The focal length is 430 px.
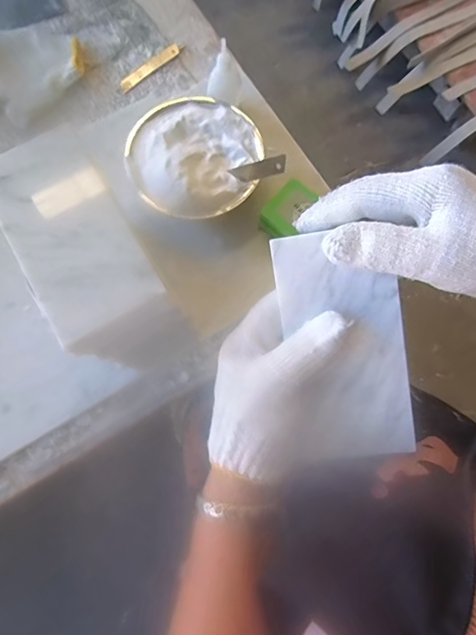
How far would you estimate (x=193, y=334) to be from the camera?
0.462m

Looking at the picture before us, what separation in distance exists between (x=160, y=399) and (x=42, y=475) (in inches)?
5.49

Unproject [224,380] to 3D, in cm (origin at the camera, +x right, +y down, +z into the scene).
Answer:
(-0.9, 4.2, 28.7)

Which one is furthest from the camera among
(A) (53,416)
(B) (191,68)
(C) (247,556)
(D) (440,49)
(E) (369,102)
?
(E) (369,102)

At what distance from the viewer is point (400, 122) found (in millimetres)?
1605

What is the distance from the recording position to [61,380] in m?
0.449

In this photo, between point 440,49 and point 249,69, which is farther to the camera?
point 249,69

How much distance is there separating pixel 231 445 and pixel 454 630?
141 mm

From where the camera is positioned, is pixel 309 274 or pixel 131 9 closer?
pixel 309 274

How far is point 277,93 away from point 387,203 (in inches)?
64.62

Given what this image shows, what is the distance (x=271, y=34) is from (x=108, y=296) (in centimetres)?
163.5

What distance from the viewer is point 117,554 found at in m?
1.042

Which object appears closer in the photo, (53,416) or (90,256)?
(90,256)

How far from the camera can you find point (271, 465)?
10.84 inches

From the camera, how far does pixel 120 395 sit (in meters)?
0.453

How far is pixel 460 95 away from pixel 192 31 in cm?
118.0

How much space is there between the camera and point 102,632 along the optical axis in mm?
1018

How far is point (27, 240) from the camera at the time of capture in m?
0.296

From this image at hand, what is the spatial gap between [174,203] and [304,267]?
0.731 ft

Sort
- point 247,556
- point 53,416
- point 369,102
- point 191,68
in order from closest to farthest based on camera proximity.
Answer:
point 247,556
point 53,416
point 191,68
point 369,102

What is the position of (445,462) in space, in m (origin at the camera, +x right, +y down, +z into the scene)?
(0.140, 0.098, 0.290)

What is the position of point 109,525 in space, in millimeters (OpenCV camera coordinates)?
(-312, 504, 1045)

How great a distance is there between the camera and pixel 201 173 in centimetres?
46.2
